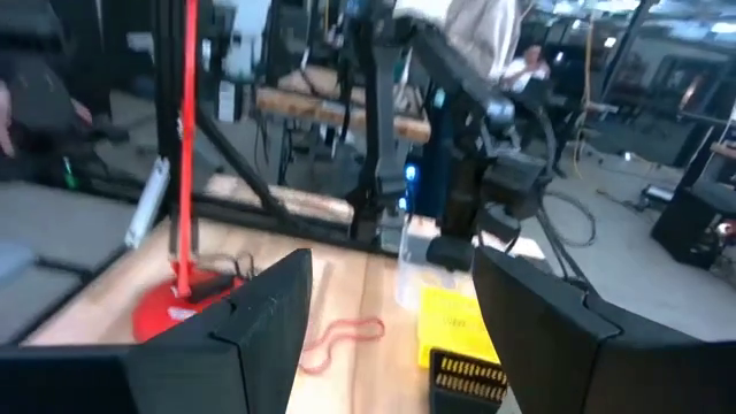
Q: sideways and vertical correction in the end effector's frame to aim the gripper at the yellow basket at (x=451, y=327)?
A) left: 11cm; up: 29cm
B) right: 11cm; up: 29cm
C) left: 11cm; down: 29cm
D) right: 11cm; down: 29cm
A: D)
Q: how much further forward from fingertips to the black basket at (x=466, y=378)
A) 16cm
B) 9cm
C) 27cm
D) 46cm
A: C)
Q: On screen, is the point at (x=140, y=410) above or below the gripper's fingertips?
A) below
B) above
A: A)
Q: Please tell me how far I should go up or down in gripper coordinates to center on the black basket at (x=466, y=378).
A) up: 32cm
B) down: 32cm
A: B)
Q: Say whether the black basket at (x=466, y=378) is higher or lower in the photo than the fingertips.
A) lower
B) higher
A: A)
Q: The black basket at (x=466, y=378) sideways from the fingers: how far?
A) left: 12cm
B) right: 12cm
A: B)
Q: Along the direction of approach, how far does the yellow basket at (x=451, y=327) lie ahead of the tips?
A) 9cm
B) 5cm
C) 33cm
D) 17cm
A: C)
